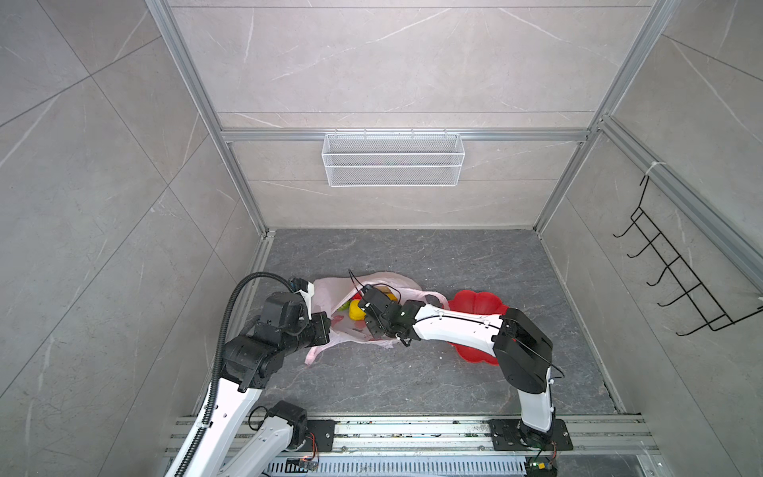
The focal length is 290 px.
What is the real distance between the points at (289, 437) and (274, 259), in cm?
67.3
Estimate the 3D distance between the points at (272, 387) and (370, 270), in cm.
49.7
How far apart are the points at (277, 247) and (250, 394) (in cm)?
81.0
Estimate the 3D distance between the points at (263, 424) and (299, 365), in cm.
25.2
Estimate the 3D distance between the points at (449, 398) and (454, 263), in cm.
48.5
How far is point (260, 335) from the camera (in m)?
0.50
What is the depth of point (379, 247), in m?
1.17
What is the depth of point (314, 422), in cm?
76.6
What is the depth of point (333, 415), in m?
0.80
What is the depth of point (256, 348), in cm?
45.8
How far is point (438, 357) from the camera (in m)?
0.89
